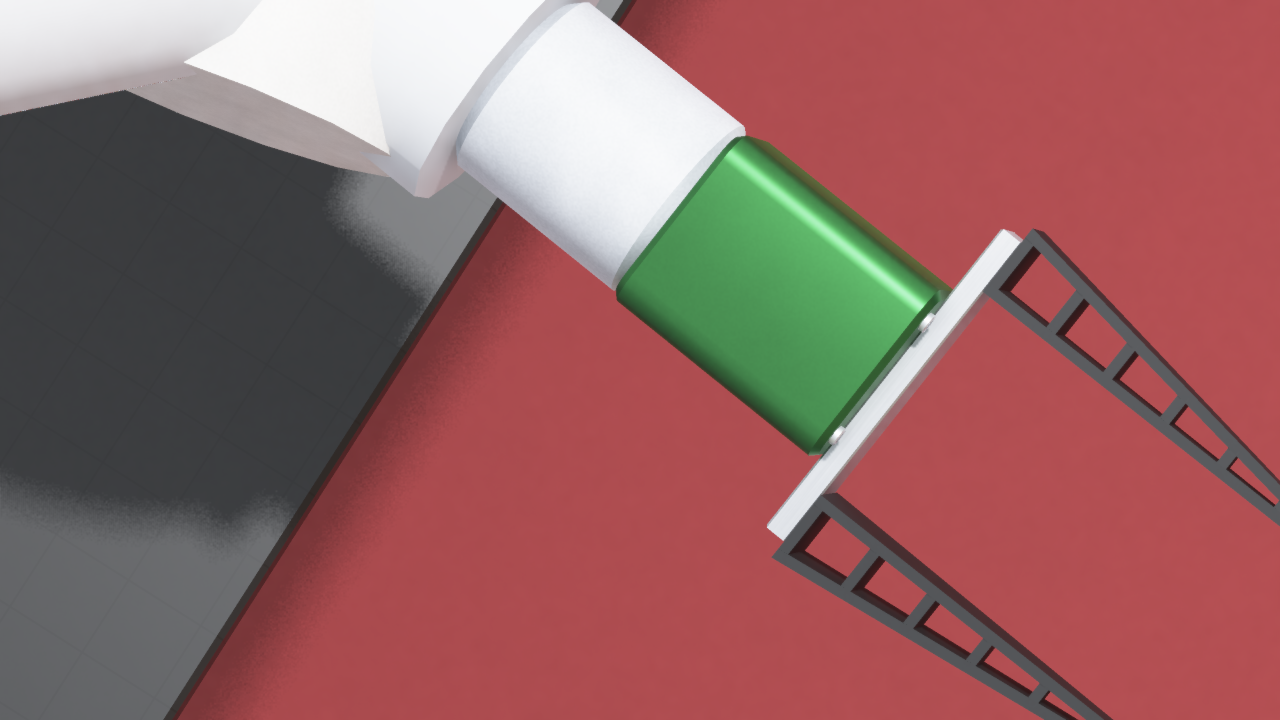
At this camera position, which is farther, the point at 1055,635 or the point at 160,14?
the point at 1055,635

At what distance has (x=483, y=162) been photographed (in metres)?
1.313

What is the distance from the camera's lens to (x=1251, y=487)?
1299 millimetres

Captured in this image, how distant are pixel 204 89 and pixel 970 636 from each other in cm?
89.5

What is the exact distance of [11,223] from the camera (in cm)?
154.9

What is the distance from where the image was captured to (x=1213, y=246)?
2184 millimetres

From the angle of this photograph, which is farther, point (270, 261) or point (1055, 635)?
point (1055, 635)

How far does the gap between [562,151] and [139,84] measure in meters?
0.101

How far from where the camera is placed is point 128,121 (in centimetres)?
155.3

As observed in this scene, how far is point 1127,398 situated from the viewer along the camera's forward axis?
1292 mm

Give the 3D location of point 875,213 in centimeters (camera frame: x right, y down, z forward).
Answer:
(9.3, -5.8, 217.8)

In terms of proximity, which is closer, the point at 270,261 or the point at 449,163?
the point at 449,163

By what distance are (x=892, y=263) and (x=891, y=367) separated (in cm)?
2.7

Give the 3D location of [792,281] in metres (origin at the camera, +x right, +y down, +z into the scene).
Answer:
(0.036, -0.018, 1.291)

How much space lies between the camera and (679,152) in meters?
1.299

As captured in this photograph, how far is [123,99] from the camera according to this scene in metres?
1.553

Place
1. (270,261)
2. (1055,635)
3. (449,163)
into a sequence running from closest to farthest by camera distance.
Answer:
(449,163) → (270,261) → (1055,635)

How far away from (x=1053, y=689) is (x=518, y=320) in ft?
2.909

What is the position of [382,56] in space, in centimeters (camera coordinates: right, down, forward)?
(-6.1, -7.1, 129.8)

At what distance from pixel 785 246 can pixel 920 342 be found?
4.0cm

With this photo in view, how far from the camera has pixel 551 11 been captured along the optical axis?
1311 millimetres

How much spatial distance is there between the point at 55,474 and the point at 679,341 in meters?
0.302

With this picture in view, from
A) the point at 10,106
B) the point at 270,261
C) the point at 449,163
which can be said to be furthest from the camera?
the point at 270,261
